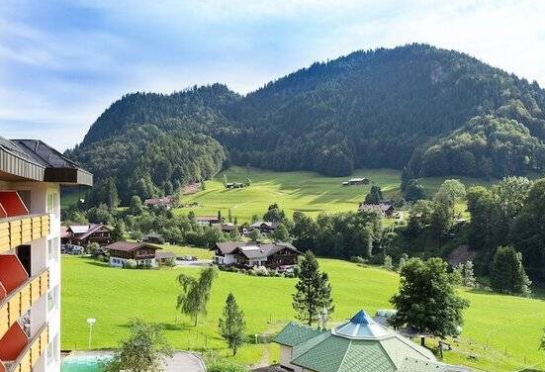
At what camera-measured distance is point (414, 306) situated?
43.3 m

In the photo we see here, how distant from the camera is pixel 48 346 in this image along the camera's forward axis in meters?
19.1

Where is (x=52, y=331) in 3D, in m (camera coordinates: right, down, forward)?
(-8.14, 5.42, 19.60)

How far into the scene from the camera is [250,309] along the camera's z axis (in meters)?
52.6

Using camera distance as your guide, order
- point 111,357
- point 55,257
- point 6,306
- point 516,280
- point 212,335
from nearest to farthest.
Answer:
point 6,306, point 55,257, point 111,357, point 212,335, point 516,280

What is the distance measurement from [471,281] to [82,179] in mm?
68941

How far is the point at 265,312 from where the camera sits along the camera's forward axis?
170 ft

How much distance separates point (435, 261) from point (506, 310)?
18722 mm

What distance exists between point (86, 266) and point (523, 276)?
57343mm

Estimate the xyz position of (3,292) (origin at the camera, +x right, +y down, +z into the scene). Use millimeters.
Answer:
(-5814, 2299, 11364)

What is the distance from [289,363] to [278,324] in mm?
11816

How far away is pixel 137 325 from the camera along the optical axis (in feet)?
82.8

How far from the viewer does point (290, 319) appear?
49999 millimetres

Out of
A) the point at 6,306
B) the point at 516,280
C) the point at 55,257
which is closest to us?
the point at 6,306

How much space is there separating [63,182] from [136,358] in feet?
31.7

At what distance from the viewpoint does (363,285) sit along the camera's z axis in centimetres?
6875

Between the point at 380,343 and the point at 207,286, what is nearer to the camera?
the point at 380,343

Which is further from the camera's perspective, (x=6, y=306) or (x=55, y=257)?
(x=55, y=257)

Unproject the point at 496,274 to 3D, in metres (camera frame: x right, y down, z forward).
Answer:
(29.97, 11.99, 75.90)

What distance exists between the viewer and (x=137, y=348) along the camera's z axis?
79.3 feet

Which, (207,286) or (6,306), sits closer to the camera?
(6,306)

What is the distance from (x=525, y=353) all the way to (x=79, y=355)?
3322 centimetres

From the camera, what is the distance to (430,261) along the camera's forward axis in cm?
4511
